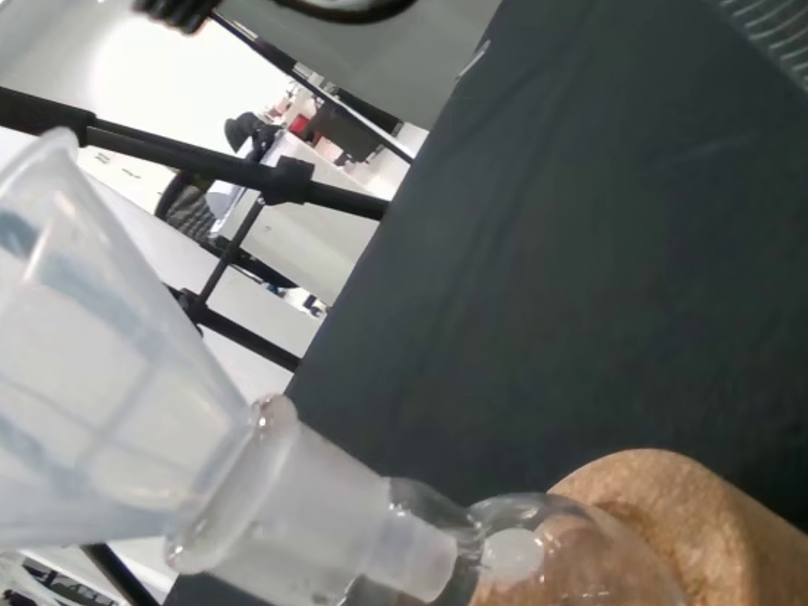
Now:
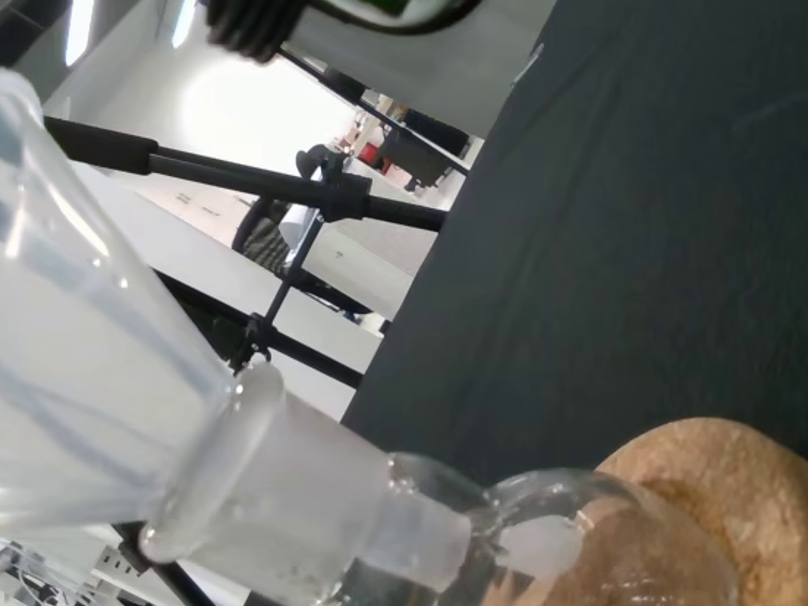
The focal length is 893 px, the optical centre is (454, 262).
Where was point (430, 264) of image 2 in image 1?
[371, 255]
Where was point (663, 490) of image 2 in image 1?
[617, 512]
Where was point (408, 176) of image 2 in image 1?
[338, 151]
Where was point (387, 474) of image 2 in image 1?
[386, 499]
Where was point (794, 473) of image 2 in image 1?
[736, 508]
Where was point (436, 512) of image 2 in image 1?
[427, 533]
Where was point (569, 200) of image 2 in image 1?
[516, 208]
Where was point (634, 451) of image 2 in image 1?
[591, 473]
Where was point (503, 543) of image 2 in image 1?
[484, 561]
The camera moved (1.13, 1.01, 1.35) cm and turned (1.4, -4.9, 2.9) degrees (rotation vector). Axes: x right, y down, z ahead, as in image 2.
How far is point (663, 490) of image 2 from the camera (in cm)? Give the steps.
Match in image 1: (617, 512)
Lens distortion: small
With the camera's turn undone = (617, 512) rotated by (-1.4, 4.9, -2.9) degrees = (712, 530)
Parallax in x = 712 - 663 = 49 px
Pixels from centre = 712 - 454 = 258 px
Depth = (focal length · move right - pixels from centre · move ahead) / parallax = (893 · 1.13 - 258 · 1.35) / 49 = (1009.09 - 348.3) / 49 = 660.79 / 49 = 13.5 cm
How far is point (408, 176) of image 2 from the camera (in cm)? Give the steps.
Match in image 1: (338, 151)
Lens distortion: small
With the camera's turn undone = (338, 151) rotated by (-1.4, 4.9, -2.9) degrees = (410, 178)
Parallax in x = 410 - 408 = 2 px, too small to triangulate
Estimated depth ≈ 514.3 cm
